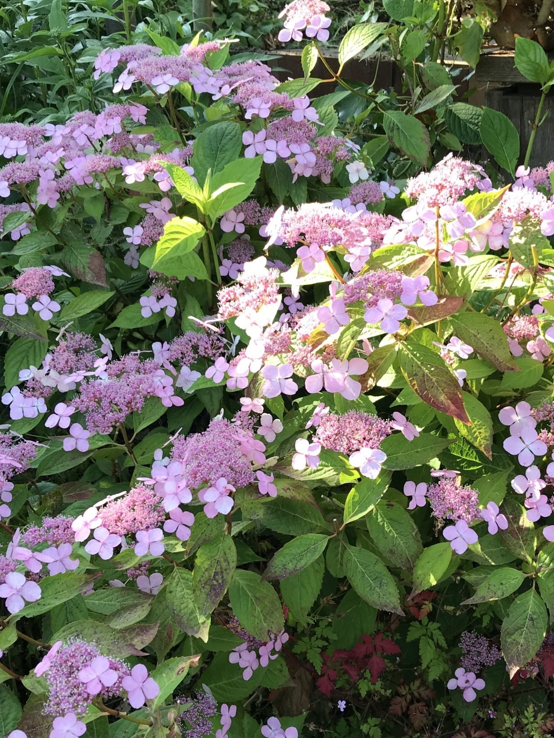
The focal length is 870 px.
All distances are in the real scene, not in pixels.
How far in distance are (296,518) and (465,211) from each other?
1.47 ft

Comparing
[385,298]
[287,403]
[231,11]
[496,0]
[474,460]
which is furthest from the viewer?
[231,11]

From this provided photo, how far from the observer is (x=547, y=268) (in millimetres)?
1135

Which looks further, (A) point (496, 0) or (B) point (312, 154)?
(A) point (496, 0)

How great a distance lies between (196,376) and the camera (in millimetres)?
1321

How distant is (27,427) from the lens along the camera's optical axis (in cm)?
135

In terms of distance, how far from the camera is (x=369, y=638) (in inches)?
53.8

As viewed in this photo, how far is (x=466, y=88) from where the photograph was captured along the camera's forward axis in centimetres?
224

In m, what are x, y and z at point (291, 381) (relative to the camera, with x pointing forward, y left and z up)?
(1.09, -0.02, -0.02)

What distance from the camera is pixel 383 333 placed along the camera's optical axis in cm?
108

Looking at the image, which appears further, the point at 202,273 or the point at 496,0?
the point at 496,0

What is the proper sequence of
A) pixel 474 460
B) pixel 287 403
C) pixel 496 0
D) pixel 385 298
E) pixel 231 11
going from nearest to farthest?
pixel 385 298 → pixel 474 460 → pixel 287 403 → pixel 496 0 → pixel 231 11

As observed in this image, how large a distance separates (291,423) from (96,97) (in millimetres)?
1192

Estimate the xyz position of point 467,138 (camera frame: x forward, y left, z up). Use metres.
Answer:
(1.86, -0.41, 0.49)

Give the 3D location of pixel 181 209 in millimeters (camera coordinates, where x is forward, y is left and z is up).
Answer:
(1539, 167, 279)

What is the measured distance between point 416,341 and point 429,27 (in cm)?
124

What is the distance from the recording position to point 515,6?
212 centimetres

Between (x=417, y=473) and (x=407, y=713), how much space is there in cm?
53

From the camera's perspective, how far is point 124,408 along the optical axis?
1.22 m

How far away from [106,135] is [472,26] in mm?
905

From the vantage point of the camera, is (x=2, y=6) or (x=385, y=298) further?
(x=2, y=6)

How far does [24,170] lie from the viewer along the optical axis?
1490mm

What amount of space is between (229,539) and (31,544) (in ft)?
0.82
